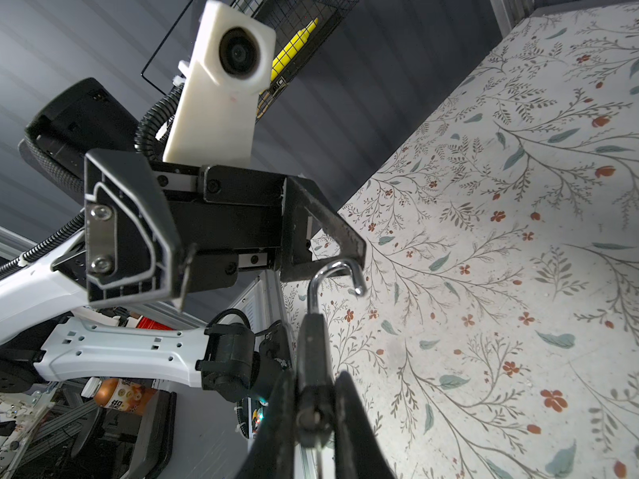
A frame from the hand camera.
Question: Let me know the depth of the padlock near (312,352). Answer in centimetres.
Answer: 9.0 centimetres

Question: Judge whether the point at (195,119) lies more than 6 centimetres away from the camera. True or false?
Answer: True

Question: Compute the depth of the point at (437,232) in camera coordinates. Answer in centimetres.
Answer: 40.5 centimetres

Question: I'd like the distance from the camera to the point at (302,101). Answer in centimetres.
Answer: 54.6 centimetres

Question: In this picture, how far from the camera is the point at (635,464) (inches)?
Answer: 7.6 inches

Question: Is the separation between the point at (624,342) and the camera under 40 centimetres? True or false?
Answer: True

